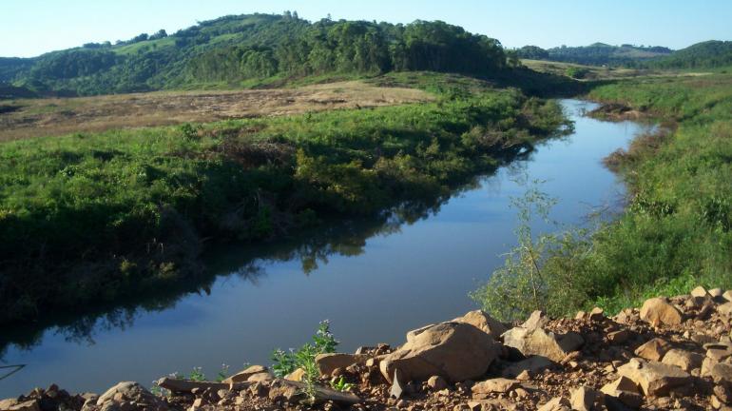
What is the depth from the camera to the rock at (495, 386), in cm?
537.9
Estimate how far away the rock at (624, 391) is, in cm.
503.1
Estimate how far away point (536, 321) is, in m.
6.926
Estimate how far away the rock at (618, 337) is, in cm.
637.9
